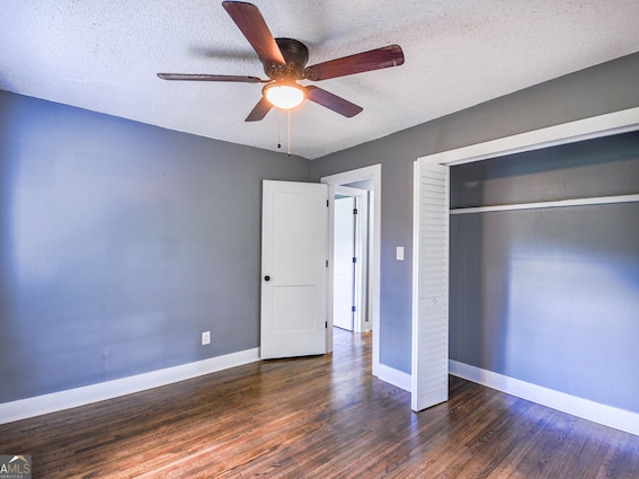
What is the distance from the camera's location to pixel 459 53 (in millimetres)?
1853

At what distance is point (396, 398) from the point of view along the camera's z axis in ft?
9.21

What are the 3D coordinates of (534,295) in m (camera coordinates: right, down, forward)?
(1.91, 0.50, 2.83)

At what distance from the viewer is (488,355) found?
308 cm

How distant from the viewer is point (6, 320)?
2360 millimetres

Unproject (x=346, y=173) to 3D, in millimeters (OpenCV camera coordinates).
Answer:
(313, -772, 3706)

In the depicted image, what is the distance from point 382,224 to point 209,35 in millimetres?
2200

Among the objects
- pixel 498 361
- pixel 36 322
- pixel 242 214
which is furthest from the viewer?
pixel 242 214

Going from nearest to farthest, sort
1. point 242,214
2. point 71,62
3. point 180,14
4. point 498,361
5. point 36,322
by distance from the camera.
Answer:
point 180,14, point 71,62, point 36,322, point 498,361, point 242,214

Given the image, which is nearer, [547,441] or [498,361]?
[547,441]

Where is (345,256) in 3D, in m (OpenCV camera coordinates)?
(0.41, 0.26, 5.01)

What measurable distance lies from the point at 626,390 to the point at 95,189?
4413mm

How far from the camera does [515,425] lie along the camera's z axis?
238 cm

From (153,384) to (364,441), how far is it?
202cm

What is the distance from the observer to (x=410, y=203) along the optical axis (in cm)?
303

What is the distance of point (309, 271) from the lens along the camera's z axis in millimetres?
3856

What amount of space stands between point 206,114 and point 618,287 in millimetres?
3543

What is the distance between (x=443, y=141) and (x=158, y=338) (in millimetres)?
3165

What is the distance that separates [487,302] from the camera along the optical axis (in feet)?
10.3

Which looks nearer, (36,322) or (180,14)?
(180,14)

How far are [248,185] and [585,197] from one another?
10.3ft

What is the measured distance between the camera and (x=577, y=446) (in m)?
2.13

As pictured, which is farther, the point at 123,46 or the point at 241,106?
the point at 241,106
